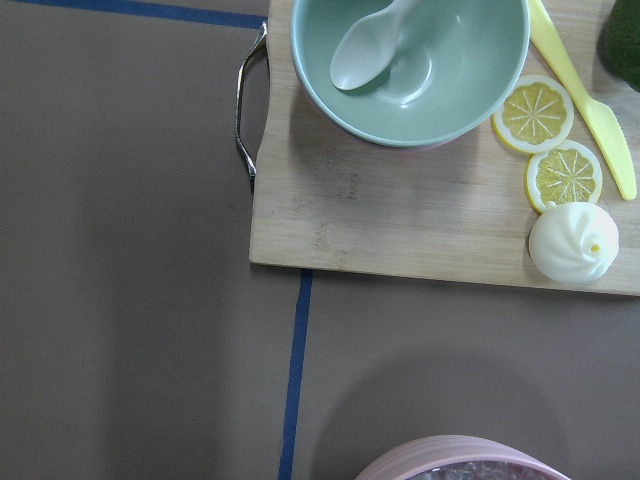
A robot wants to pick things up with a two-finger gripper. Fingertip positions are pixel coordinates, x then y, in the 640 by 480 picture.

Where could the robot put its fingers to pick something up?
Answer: [[560, 295], [571, 188]]

